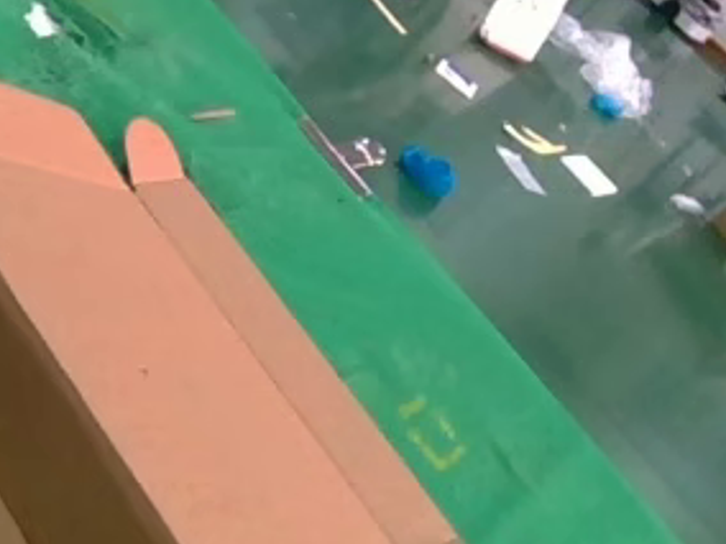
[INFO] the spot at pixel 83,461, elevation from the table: 4.0 centimeters
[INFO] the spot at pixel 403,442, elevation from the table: 0.0 centimeters
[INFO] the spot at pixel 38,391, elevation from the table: 3.9 centimeters
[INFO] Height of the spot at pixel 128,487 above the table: 4.9 centimeters
